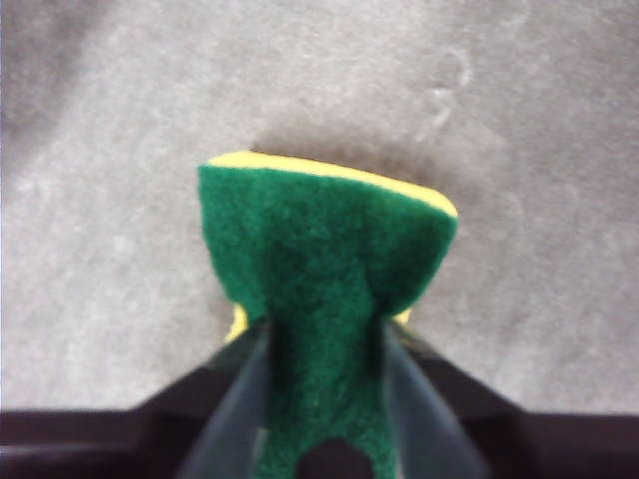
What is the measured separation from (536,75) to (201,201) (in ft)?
0.354

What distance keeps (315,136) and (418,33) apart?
0.142ft

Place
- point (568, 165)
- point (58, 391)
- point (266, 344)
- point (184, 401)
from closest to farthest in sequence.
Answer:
point (184, 401) → point (266, 344) → point (568, 165) → point (58, 391)

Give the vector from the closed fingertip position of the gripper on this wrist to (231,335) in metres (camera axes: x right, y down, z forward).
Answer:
(-0.031, 0.006, 0.013)

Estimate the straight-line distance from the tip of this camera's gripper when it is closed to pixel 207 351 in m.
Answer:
0.045

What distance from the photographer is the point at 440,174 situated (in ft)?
0.451

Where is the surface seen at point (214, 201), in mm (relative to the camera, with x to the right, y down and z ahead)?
(-33, -11, 131)

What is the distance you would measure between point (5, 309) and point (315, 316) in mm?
115

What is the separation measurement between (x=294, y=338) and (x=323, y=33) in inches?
3.60

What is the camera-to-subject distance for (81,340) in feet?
0.508

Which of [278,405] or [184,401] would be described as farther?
[278,405]

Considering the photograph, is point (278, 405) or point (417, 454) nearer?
point (417, 454)

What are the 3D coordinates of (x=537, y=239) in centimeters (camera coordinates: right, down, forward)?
(6.3, 0.1, 13.7)

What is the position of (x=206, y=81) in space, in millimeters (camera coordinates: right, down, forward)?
(-38, -50, 143)

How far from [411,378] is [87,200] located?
4.70 inches

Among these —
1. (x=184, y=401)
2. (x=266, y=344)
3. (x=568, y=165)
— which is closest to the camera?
(x=184, y=401)

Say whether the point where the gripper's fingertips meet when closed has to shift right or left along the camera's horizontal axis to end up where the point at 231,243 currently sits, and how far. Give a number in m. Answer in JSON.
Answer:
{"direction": "left", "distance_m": 0.027}

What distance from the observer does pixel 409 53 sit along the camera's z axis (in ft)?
0.445

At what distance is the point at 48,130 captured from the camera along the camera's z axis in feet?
0.491

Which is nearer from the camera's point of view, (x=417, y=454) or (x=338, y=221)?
(x=417, y=454)

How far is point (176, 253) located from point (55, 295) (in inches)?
1.80

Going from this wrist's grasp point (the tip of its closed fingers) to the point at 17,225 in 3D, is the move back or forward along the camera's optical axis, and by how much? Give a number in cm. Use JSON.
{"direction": "forward", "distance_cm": 2.0}

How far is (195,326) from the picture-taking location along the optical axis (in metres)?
0.150

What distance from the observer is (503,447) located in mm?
62

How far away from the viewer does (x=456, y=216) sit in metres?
0.137

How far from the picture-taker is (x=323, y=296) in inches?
4.71

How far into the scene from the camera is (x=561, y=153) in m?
0.134
